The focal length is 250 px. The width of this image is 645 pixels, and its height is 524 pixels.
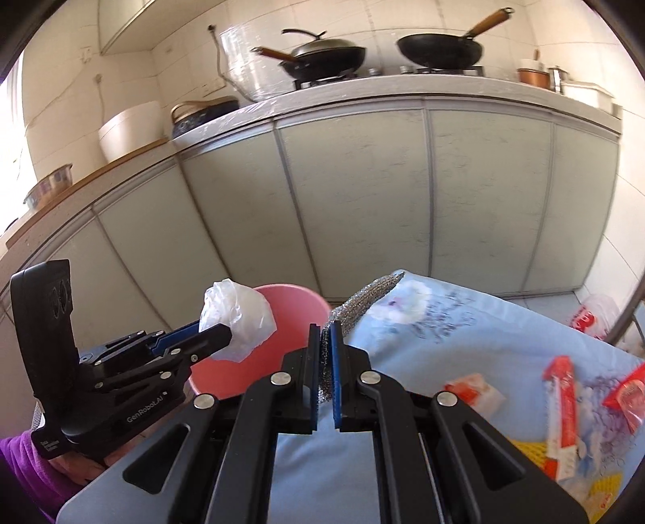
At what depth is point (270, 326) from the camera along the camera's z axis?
0.18 meters

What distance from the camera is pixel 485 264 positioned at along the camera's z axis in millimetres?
695

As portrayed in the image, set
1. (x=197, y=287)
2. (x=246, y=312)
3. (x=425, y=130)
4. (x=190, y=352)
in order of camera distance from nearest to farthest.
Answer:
(x=190, y=352) < (x=246, y=312) < (x=425, y=130) < (x=197, y=287)

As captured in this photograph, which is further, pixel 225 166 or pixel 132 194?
pixel 225 166

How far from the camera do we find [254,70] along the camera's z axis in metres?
0.91

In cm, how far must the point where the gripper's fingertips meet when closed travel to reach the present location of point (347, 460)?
15.8

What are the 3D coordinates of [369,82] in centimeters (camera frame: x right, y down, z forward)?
(10.6, -42.6, 45.4)

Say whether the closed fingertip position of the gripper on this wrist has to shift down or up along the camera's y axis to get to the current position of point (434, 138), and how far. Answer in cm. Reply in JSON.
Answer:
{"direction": "up", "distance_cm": 35.2}

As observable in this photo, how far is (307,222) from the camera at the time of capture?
0.75 metres

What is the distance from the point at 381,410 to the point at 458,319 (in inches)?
10.20

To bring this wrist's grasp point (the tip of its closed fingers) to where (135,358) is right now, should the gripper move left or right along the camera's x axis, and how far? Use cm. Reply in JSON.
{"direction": "left", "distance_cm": 14.9}

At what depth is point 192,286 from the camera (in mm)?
780

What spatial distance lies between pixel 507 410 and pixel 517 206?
62.7 cm

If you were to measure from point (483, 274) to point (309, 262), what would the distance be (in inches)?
23.95

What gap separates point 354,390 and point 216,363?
349mm

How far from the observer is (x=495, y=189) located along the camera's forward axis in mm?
543

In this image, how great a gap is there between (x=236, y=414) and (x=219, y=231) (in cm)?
87.9

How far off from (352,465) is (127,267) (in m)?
0.69

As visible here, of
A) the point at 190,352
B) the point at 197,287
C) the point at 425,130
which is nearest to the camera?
the point at 190,352

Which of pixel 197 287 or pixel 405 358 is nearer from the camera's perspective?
pixel 405 358

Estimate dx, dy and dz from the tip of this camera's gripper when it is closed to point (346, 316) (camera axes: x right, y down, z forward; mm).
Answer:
(12, -7, 11)

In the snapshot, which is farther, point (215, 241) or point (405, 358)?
point (215, 241)

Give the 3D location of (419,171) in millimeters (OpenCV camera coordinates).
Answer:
(252, -244, 580)

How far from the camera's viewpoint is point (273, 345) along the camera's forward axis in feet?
1.51

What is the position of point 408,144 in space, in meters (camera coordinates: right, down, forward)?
(0.215, -0.304, 0.543)

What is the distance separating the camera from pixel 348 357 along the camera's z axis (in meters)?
0.09

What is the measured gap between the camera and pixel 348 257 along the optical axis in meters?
0.81
